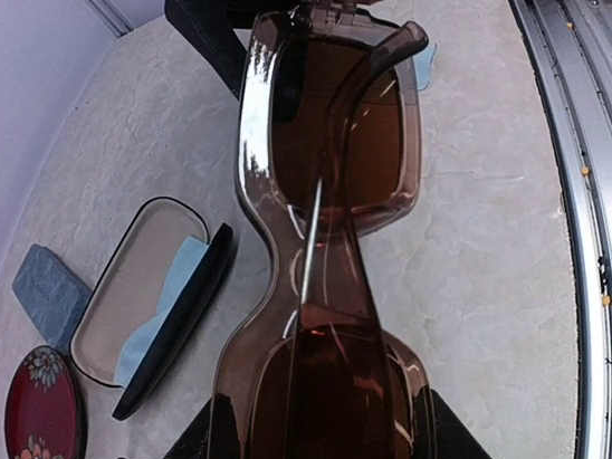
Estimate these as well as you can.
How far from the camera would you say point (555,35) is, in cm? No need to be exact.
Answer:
26 cm
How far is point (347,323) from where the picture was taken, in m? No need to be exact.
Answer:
0.08 m
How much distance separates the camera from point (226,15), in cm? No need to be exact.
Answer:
14 cm
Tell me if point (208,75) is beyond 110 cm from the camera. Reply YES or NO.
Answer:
NO
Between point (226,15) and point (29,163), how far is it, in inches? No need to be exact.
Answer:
25 in
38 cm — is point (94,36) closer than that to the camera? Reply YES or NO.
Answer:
NO
